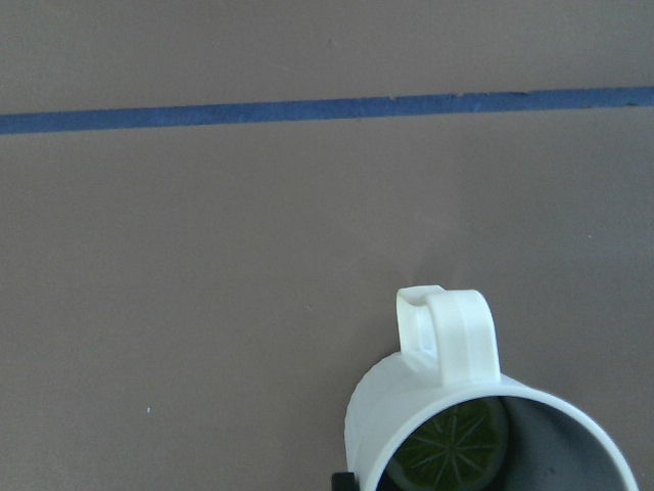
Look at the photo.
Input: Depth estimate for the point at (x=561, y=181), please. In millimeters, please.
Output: Around 237 mm.
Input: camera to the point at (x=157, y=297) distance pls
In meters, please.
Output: Around 0.233 m.
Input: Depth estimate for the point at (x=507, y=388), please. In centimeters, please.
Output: Around 16.1 cm.
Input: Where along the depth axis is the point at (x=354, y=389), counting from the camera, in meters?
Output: Around 0.232 m.
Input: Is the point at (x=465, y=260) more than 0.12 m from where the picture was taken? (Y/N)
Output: Y.
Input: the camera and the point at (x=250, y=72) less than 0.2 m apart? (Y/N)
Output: N.
